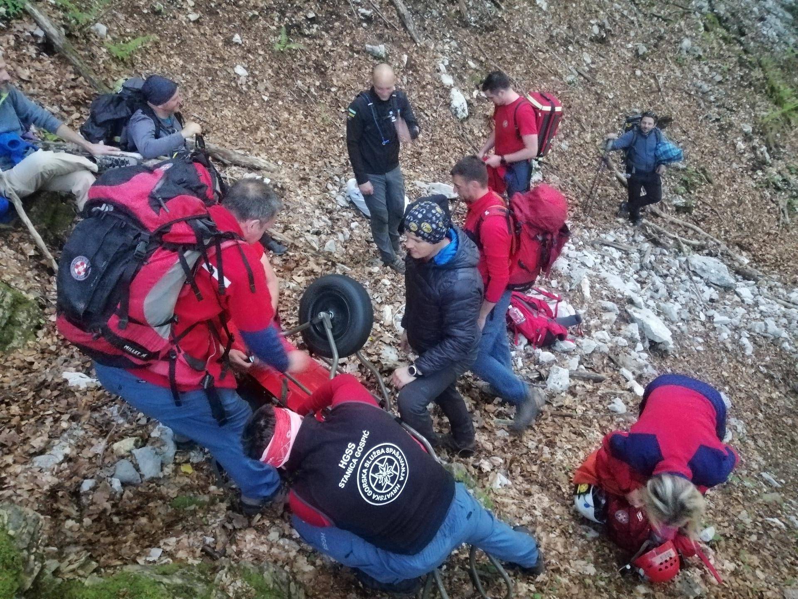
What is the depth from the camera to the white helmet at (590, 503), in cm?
476.6
